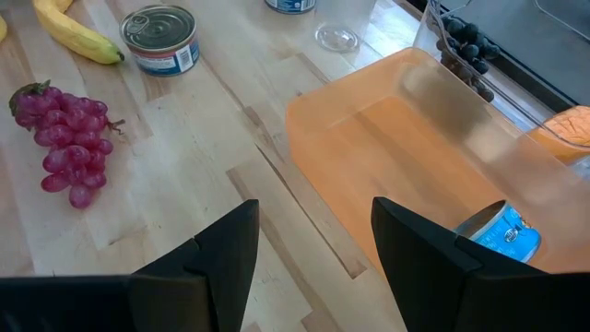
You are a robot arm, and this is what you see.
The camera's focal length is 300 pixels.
Which side edge, right or left, could the orange bin seen at (400, 137) reach only after the longer sideways trip? left
If you cut the photo in half but wanted to keep the part of the orange bin seen at (400, 137), which half would you throw away, left or right? left
